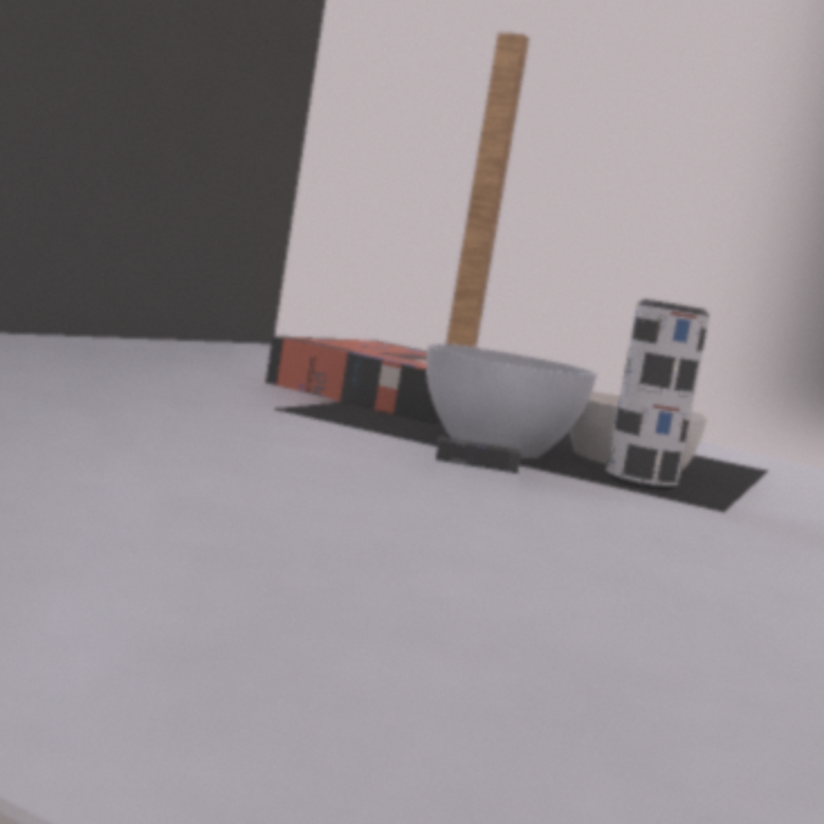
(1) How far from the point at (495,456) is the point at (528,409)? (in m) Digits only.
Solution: 0.053
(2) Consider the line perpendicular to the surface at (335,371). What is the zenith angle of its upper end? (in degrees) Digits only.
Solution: 90
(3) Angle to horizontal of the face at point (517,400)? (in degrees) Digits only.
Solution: 73
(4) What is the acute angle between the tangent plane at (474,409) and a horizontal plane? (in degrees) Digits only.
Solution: 64
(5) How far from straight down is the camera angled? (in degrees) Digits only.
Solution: 83
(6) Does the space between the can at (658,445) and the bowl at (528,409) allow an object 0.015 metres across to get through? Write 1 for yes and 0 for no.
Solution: 1
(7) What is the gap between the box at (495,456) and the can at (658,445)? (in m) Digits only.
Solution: 0.070
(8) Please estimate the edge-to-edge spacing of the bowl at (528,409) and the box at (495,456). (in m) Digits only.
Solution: 0.026
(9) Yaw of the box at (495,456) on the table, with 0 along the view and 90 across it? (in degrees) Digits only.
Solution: 90
